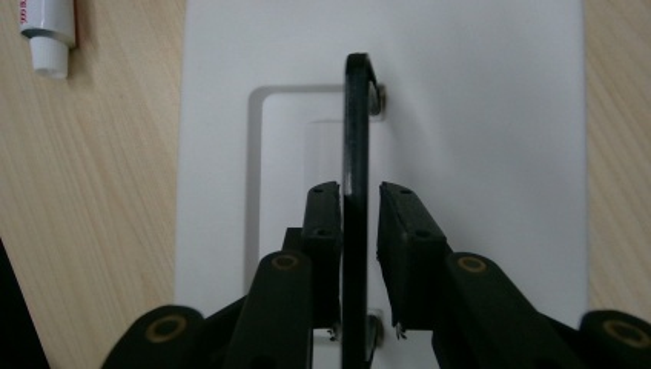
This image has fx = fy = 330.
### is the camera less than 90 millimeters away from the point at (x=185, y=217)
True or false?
False

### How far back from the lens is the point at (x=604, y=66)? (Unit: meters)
0.162 meters

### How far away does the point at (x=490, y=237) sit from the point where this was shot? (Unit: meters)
0.163 meters

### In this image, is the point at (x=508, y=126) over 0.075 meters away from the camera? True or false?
True

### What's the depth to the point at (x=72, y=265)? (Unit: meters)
0.179 meters

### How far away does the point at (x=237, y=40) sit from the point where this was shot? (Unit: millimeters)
149 millimeters

